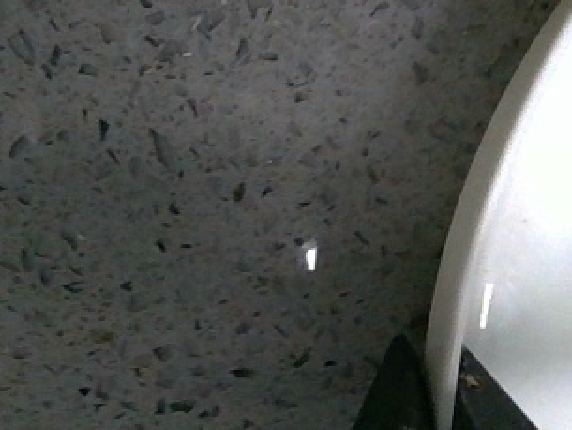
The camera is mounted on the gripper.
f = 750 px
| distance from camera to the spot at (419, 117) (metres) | 0.100 |
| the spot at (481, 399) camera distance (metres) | 0.083 |
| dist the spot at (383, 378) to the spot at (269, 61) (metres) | 0.041 |
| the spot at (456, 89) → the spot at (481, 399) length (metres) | 0.042 |
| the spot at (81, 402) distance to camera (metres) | 0.094 |
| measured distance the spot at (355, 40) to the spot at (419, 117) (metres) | 0.013 |
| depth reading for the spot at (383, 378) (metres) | 0.091 |
